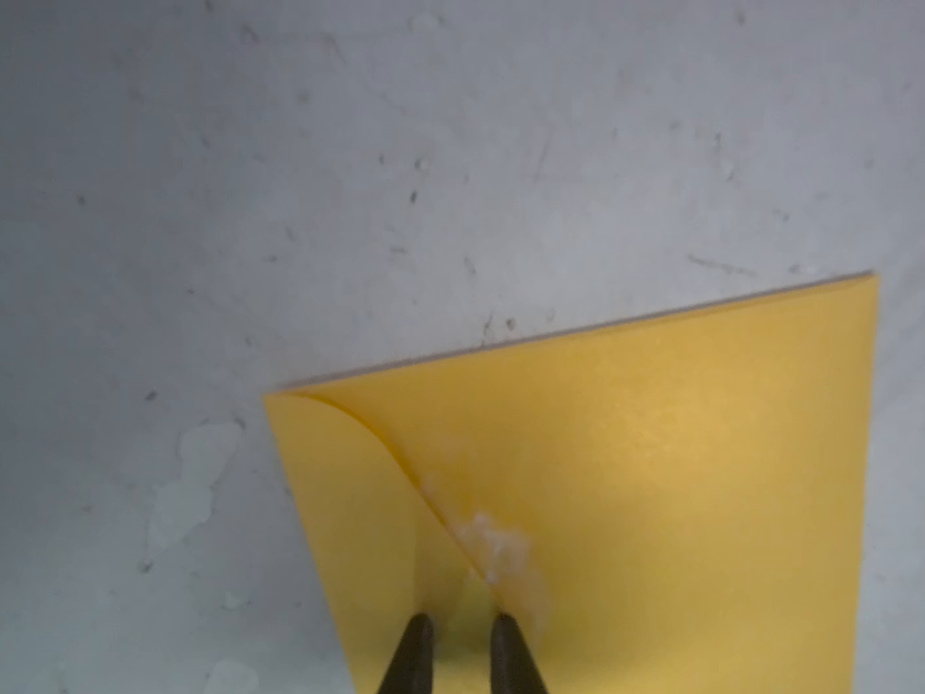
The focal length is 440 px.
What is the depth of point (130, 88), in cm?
7.1
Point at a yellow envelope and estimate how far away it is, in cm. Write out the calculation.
Position in the image: (615, 480)
Endpoints: (336, 626), (861, 523)
Apparent size = √((861 − 336)² + (626 − 523)²) = 535 px
Real size ≈ 11.1 cm
Depth = focal length × real size ÷ apparent size = 440 × 11.1 ÷ 535 = 9.1 cm
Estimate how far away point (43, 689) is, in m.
0.104
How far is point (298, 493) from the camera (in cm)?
8.9
